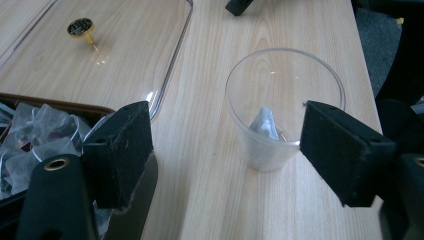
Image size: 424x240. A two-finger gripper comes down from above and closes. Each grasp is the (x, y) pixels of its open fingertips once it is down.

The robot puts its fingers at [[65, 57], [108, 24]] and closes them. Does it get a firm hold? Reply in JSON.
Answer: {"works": true}

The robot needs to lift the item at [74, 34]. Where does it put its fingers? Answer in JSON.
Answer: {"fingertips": [[72, 51], [108, 32]]}

